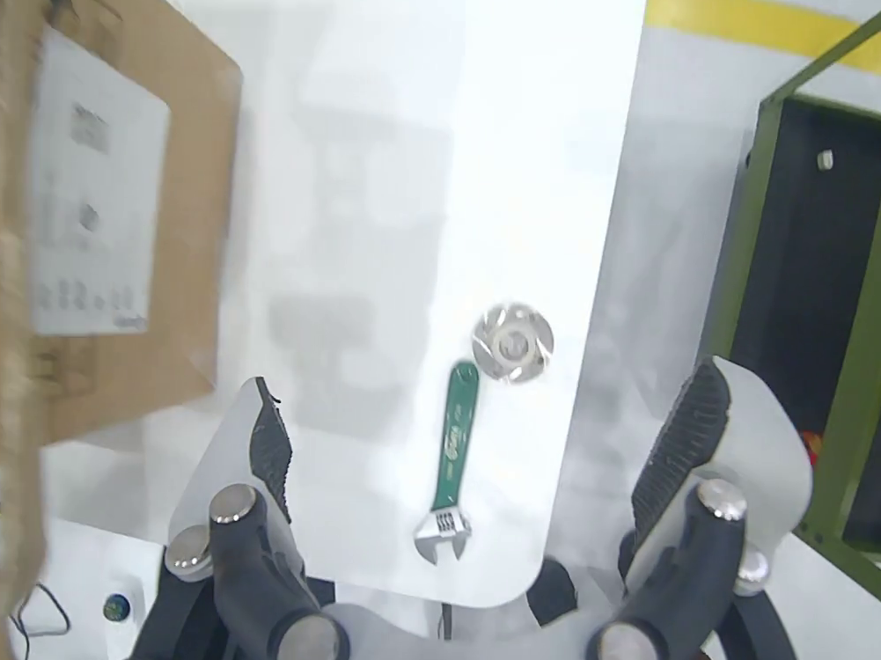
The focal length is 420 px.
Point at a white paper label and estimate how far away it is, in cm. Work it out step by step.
Position in the image: (100, 129)
Endpoints: (79, 335), (106, 63)
Size in the image = sqrt((106 - 79)^2 + (335 - 63)^2) = 273 px
Actual size ≈ 13.2 cm
Distance from the camera = focal length * actual size / size in the image = 420 * 13.2 / 273 = 20.3 cm
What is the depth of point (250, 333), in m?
0.317
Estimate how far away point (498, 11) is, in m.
0.264
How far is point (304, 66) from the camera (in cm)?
28.1
